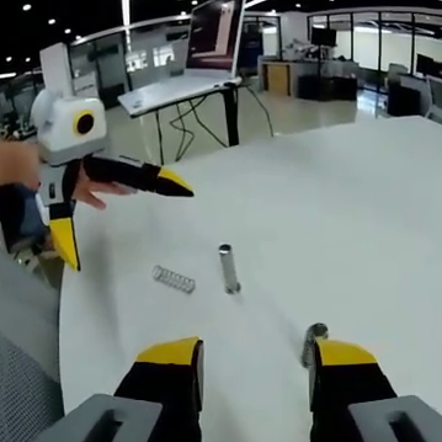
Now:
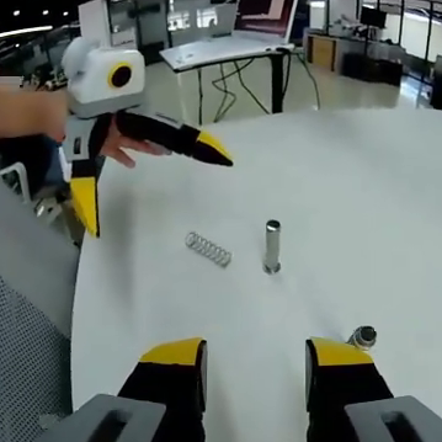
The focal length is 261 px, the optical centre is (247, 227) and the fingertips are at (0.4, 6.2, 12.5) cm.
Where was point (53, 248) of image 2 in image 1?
[35, 291]
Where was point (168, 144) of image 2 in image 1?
[133, 183]
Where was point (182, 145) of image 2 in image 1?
[146, 183]
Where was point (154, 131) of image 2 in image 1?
[120, 172]
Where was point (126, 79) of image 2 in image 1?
[89, 126]
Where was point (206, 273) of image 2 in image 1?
[174, 300]
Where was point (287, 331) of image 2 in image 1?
[253, 346]
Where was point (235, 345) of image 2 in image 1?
[207, 362]
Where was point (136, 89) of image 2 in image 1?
[99, 134]
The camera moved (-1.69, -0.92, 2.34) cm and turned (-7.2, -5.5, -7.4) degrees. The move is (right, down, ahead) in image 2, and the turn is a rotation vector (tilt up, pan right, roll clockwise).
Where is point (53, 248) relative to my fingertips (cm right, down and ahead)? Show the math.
In image 1: (35, 291)
Lens distortion: too large to triangulate
Depth by eye ≈ 23.3 cm
Right of the camera ≈ -21.8 cm
Down from the camera ≈ 2.3 cm
From the fingertips = (right, down, depth) − fingertips = (-21.8, 2.3, 23.3) − (0.4, 6.2, 12.5) = (-22.2, -3.9, 10.8) cm
If I closed now, would that point be between the fingertips? no
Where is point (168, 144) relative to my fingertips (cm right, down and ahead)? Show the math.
In image 1: (133, 183)
Lens distortion: too large to triangulate
Depth by eye ≈ 25.8 cm
Right of the camera ≈ -8.4 cm
Down from the camera ≈ -8.8 cm
From the fingertips = (right, down, depth) − fingertips = (-8.4, -8.8, 25.8) − (0.4, 6.2, 12.5) = (-8.8, -15.0, 13.3) cm
If I closed now, would that point be between the fingertips? no
